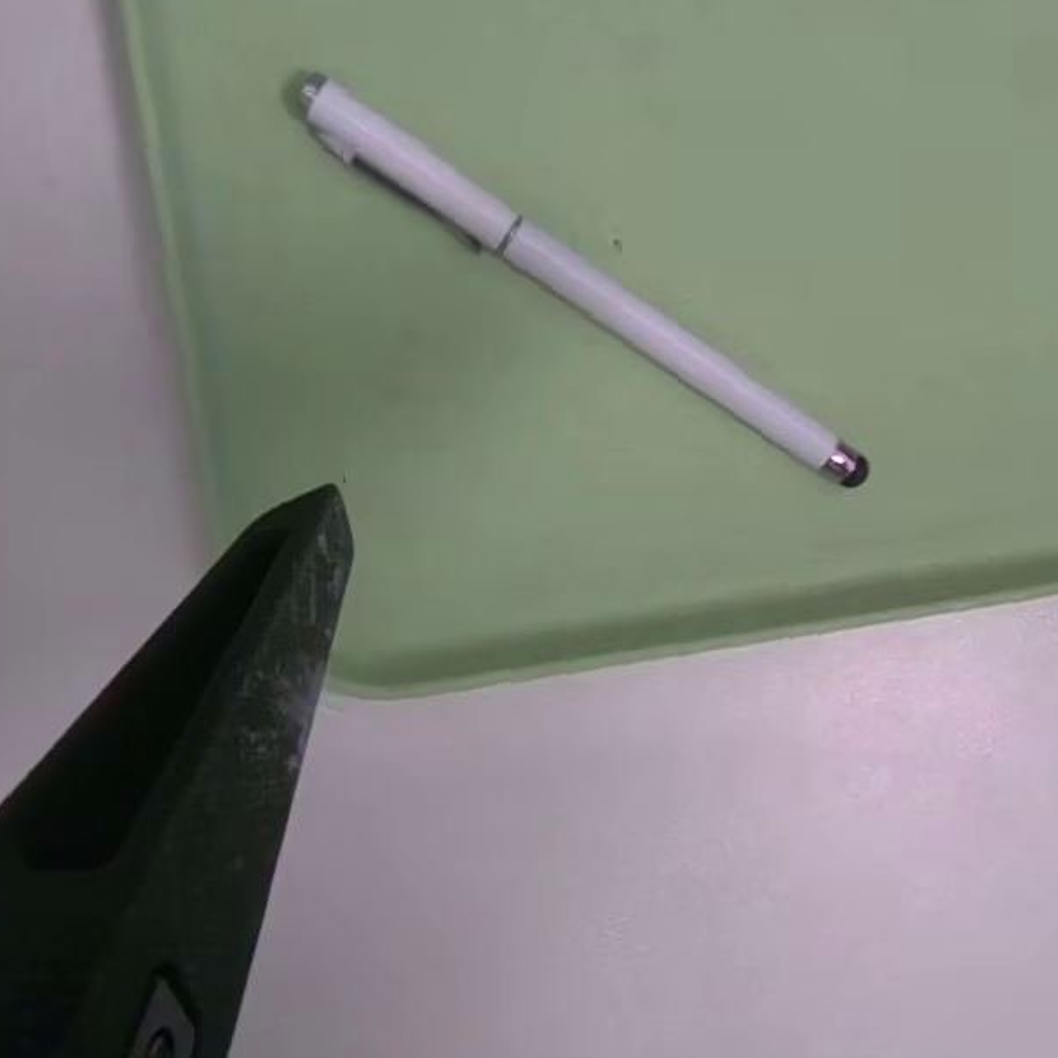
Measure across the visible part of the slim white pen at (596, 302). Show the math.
Physical span ≈ 13.8 cm
Edges: (298, 93), (856, 485)
Apparent span = √((856 − 298)² + (485 − 93)²) = 682 px
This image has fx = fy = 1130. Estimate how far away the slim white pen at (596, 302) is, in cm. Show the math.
Distance from the camera = focal length × physical span / apparent span = 1130 × 13.8 / 682 = 22.9 cm
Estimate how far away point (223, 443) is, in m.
0.224
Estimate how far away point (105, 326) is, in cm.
21.9
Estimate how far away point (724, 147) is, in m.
0.239
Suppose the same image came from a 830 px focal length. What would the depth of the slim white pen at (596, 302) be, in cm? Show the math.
Distance from the camera = focal length × physical span / apparent span = 830 × 13.8 / 682 = 16.8 cm
